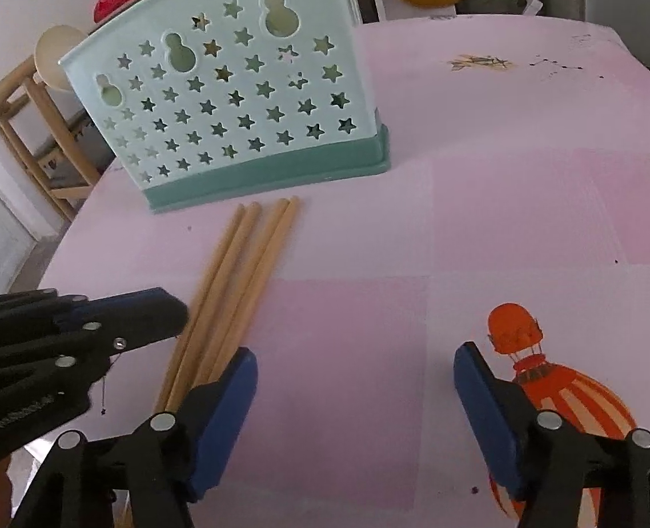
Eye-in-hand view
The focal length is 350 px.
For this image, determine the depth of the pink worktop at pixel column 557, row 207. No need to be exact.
0.15m
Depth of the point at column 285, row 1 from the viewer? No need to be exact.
0.13m
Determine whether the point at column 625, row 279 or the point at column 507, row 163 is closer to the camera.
the point at column 625, row 279
